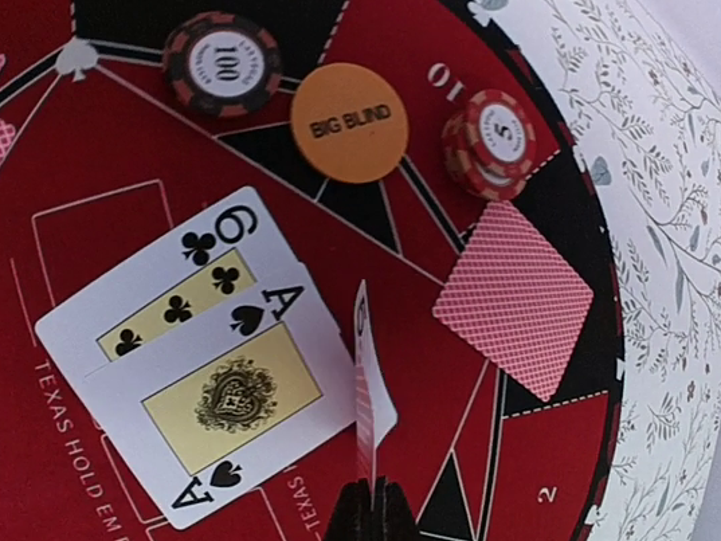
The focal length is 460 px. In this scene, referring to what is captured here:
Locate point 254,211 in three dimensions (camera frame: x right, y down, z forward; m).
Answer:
(-0.036, -0.020, 0.153)

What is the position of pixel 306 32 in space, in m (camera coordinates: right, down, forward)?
(-0.021, -0.094, 0.164)

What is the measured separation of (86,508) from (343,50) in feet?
0.641

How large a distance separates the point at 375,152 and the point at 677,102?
317mm

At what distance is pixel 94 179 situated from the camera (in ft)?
0.424

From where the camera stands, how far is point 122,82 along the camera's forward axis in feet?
0.437

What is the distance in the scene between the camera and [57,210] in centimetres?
12.4

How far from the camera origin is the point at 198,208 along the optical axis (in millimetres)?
144

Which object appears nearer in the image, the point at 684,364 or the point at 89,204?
the point at 89,204

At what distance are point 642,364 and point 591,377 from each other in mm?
65

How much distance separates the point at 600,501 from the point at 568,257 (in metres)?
0.159

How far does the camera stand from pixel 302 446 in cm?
15.6

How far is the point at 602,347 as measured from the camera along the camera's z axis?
0.234 meters

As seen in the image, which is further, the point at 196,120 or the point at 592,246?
the point at 592,246

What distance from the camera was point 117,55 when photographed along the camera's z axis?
0.433ft

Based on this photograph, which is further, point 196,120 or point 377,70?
point 377,70

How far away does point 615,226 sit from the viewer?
0.816ft

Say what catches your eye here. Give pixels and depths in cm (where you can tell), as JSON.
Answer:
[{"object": "single card", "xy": [369, 373]}, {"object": "orange big blind disc", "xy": [351, 121], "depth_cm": 16.6}]
